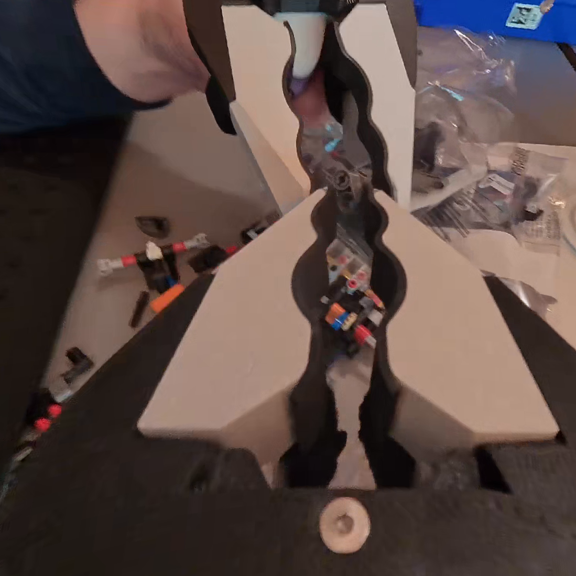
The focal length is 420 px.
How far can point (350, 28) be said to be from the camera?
16.2cm

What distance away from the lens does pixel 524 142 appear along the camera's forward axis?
1.270 ft

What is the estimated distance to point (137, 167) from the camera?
1.176 ft

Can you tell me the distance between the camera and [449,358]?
0.242 feet

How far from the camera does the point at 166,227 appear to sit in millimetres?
321

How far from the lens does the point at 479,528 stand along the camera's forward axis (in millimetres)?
51

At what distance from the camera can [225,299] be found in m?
0.09

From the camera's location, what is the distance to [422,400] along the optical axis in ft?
0.22

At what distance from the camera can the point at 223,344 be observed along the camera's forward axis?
0.269 ft
